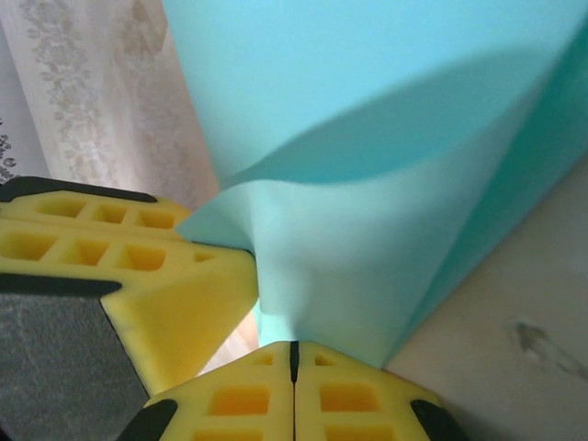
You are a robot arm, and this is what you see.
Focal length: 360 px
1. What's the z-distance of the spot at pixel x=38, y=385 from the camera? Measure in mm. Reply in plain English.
The camera sees the spot at pixel x=38, y=385 at a depth of 74 mm.
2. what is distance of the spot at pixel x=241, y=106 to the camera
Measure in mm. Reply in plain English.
Seen from the camera, the spot at pixel x=241, y=106 lies at a depth of 89 mm.
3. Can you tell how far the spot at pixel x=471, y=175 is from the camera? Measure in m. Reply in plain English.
The camera sees the spot at pixel x=471, y=175 at a depth of 0.050 m.
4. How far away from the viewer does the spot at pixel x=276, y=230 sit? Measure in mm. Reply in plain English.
The camera is separated from the spot at pixel x=276, y=230 by 89 mm.
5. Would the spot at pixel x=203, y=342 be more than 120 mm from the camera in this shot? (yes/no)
No
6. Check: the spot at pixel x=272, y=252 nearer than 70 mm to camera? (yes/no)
No
